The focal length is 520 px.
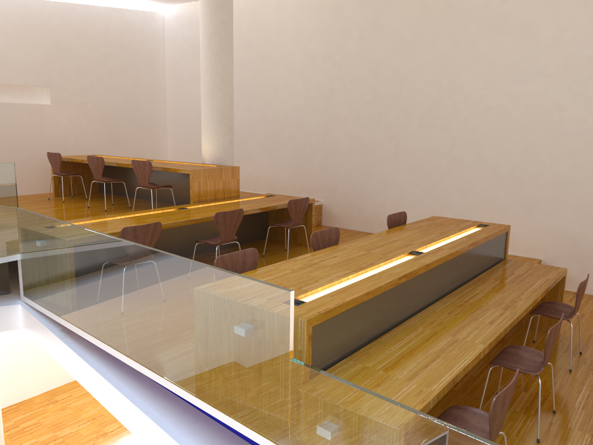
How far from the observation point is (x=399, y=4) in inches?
264

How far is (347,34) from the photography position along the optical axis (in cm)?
725

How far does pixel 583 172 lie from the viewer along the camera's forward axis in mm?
5671

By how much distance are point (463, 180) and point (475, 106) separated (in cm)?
91

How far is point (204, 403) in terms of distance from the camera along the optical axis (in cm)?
281

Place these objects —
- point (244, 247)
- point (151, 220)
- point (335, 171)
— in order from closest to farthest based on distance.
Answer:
point (151, 220) → point (244, 247) → point (335, 171)

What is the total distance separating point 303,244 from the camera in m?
6.57

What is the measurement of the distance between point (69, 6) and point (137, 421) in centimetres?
724

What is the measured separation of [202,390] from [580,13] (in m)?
5.42

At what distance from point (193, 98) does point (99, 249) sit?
6413 millimetres

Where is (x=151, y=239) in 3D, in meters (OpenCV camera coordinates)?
(-1.18, 0.14, 4.21)

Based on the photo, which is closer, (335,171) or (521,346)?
(521,346)

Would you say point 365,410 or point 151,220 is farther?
point 151,220

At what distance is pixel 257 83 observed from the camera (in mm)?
8383

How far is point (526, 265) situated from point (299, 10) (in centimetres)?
510

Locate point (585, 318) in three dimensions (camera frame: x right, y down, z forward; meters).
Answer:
(2.81, 0.94, 5.03)

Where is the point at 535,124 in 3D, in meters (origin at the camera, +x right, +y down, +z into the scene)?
(2.73, -1.11, 5.90)

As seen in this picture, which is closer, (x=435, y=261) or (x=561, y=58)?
(x=435, y=261)

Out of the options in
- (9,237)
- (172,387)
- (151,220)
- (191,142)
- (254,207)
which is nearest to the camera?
(172,387)

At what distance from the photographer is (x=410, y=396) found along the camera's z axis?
7.67 ft

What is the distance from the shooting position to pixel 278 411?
2414 millimetres

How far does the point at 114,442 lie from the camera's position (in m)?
7.30

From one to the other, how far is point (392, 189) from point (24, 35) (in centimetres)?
586
